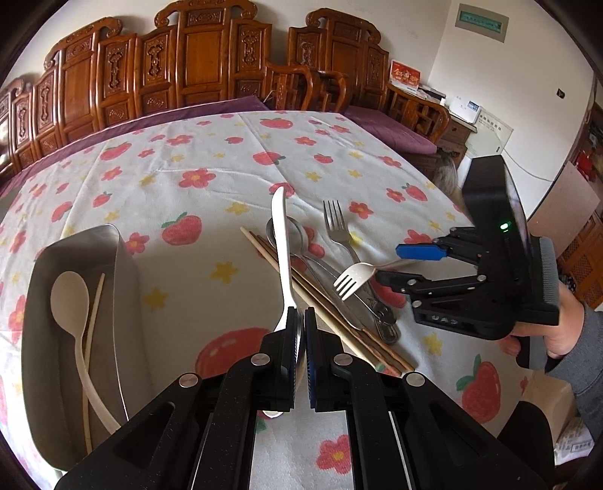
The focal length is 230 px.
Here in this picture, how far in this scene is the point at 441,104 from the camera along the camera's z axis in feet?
3.93

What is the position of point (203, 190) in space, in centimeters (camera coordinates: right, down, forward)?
(-13.3, -8.9, 28.6)

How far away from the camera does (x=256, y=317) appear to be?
0.19 metres

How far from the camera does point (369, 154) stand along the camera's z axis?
0.45 meters

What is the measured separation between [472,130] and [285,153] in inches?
63.90

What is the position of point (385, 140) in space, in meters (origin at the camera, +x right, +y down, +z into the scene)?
(0.347, -0.477, 0.826)

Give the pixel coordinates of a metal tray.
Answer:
(38,339)

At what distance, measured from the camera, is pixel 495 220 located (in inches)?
3.58

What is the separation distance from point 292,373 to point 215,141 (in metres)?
0.43

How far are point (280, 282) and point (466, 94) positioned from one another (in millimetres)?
1914

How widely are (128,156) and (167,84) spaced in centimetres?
82.0

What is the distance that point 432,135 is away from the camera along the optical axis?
3.344 feet

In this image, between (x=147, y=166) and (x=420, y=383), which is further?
(x=147, y=166)

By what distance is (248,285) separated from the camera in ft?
0.69

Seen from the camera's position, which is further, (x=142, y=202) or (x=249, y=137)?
(x=249, y=137)

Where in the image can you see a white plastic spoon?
[282, 241]

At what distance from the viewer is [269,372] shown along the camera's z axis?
0.254 feet

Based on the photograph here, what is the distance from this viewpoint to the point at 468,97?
103.8 centimetres

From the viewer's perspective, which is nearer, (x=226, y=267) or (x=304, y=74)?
(x=226, y=267)
